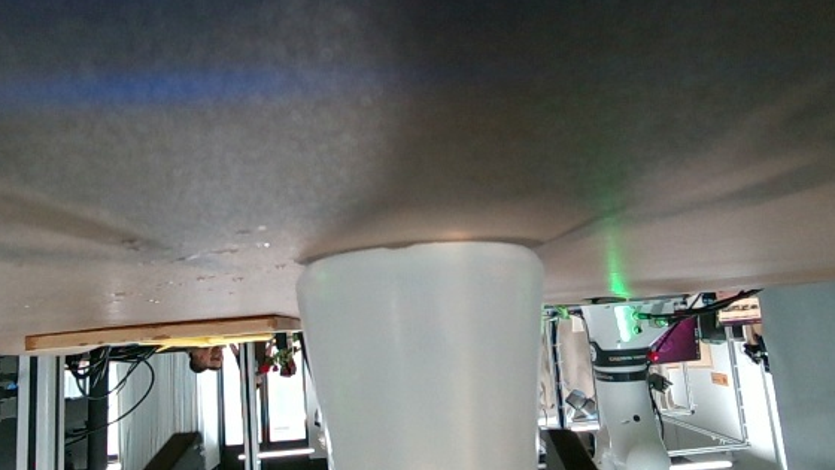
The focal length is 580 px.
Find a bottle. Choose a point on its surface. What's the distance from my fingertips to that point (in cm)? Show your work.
Where the fingertips would meet: at (377, 436), depth ~ 16.4 cm
Bottle: at (418, 403), depth ~ 13.8 cm
Ahead = object depth - fingertip depth = 13.8 - 16.4 = -2.6 cm
Right of the fingertips ~ 1.2 cm
Down from the fingertips ~ -1.7 cm
Straight-line distance = sqrt(ahead**2 + right**2 + down**2) = sqrt((-2.6)**2 + 1.2**2 + (-1.7)**2) = 3.3 cm
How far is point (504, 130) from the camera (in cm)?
6.7
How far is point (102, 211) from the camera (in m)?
0.091
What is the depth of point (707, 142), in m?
0.078
